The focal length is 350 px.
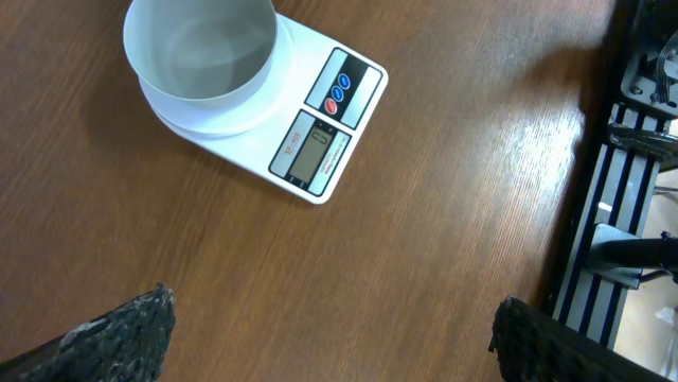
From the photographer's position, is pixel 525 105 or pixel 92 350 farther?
pixel 525 105

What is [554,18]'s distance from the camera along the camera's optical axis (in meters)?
0.38

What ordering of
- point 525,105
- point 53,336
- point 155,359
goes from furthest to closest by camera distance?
point 525,105 → point 53,336 → point 155,359

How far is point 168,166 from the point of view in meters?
0.34

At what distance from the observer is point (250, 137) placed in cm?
31.8

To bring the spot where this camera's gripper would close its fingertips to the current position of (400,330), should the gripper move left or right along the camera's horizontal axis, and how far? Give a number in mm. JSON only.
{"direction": "right", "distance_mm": 58}

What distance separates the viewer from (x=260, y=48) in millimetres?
309

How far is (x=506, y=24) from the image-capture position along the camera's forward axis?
37.7cm

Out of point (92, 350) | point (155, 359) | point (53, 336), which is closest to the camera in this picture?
point (92, 350)

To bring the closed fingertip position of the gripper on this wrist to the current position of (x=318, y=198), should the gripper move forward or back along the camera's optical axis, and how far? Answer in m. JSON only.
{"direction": "forward", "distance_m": 0.225}

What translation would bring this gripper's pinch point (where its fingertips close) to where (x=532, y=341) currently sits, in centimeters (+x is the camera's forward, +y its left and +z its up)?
(-1.4, -4.7, -0.2)

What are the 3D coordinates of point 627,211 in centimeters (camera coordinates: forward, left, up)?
(33.1, -28.0, -1.9)

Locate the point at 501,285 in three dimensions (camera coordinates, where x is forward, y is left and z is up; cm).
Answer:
(32.8, -15.5, -9.0)

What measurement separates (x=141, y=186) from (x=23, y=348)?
0.17 metres

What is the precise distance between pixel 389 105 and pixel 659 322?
0.33 metres

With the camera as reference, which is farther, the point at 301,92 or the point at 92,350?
the point at 301,92

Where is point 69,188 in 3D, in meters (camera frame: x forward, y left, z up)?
(0.330, 0.262, 0.003)

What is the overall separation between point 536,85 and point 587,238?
0.542ft

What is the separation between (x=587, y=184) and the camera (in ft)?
1.10

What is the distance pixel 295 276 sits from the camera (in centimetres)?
32.2

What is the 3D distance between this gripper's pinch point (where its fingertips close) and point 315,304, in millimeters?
235

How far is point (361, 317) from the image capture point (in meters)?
0.32

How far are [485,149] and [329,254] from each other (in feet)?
0.62

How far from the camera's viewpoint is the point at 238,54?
311 millimetres

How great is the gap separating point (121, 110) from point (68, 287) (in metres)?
0.17

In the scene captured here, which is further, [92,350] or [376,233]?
[376,233]

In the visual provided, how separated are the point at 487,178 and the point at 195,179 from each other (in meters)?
0.29
